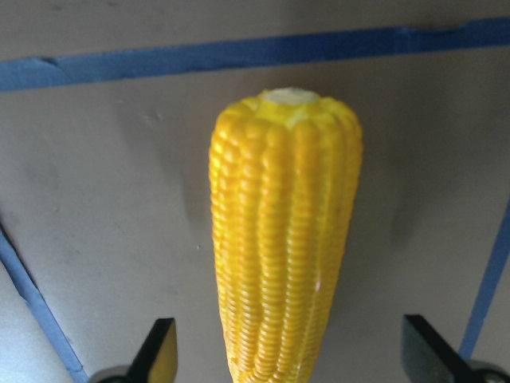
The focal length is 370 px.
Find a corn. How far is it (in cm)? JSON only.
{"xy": [285, 151], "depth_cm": 10.4}
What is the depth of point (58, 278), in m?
0.175
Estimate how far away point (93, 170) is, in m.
0.144
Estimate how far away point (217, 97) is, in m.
0.130
